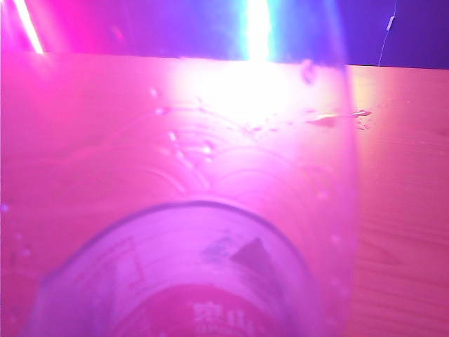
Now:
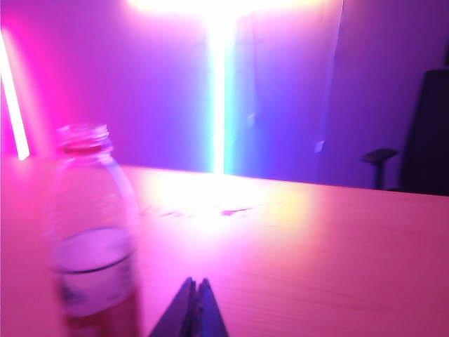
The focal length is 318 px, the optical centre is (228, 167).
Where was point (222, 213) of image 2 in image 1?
[321, 121]
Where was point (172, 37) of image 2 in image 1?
out of view
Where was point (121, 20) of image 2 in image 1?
out of view
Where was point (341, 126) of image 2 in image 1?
out of view
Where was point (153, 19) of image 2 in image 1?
out of view
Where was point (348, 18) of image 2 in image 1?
out of view
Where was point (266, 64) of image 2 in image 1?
out of view
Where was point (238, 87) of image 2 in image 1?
out of view
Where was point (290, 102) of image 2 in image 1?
out of view
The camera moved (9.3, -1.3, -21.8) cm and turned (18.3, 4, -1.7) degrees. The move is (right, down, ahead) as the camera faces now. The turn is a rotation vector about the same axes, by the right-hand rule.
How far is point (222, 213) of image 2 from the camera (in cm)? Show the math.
Same point in image 1: (321, 121)
Lens distortion: small
With the camera's turn undone = (321, 121) rotated by (-18.3, -4, 1.7) degrees = (297, 226)
Disparity in x = 297 - 222 = 75 px
Pixels from centre = 297 - 228 = 69 px
Depth = (focal length * move right - pixels from centre * move ahead) / disparity = (318 * 9.3 - 69 * (-21.8)) / 75 = (2957.4 - (-1504.2)) / 75 = 4461.6 / 75 = 59.5 cm
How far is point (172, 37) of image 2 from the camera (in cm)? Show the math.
Same point in image 1: out of view, so can't triangulate
Estimated depth ~ 184.2 cm
